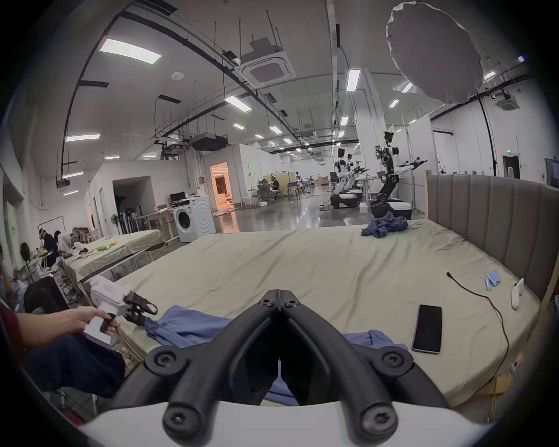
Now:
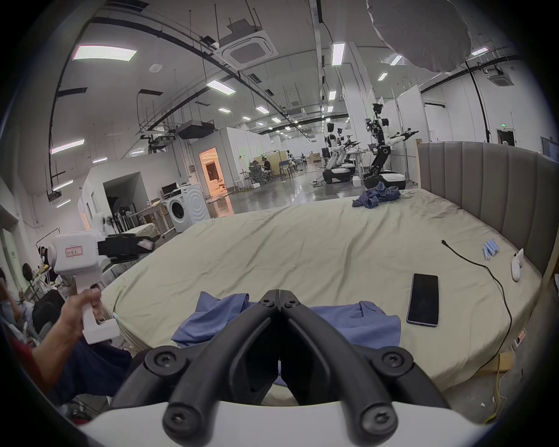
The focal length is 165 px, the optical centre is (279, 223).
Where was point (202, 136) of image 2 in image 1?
[215, 149]
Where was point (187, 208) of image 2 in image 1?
[193, 219]
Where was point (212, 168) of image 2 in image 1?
[221, 182]
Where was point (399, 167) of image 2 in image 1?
[406, 195]
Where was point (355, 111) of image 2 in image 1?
[365, 137]
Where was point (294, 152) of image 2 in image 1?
[302, 173]
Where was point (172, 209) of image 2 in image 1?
[178, 218]
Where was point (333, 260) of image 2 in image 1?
[343, 288]
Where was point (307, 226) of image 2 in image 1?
[316, 252]
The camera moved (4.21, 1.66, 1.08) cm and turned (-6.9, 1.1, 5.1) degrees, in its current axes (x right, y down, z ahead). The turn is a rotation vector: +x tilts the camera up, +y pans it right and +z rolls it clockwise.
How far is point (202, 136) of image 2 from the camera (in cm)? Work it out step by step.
Same point in image 1: (215, 149)
Lens distortion: too large to triangulate
Depth: about 678.8 cm
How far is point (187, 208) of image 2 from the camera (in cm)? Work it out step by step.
Same point in image 1: (193, 219)
Lens distortion: too large to triangulate
Depth: about 275.3 cm
